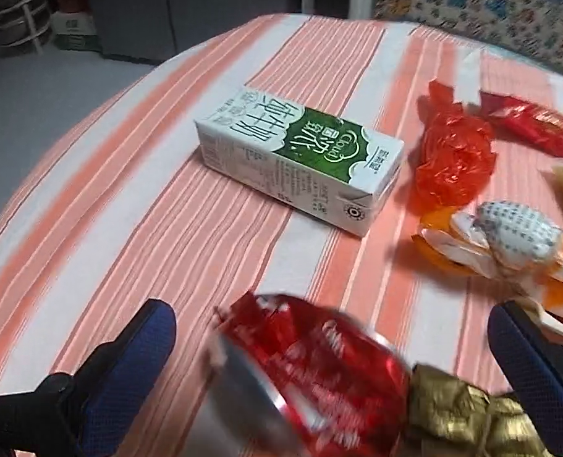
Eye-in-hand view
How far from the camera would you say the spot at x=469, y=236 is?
It's roughly 6.3 inches from the lens.

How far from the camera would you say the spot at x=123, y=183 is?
It's roughly 9.8 inches from the lens.

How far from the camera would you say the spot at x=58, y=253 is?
It's roughly 8.5 inches from the lens.

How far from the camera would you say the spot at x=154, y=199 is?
It's roughly 9.4 inches from the lens.

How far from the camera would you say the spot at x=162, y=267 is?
It's roughly 8.3 inches from the lens.

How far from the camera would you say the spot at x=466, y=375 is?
It's roughly 6.5 inches from the lens.

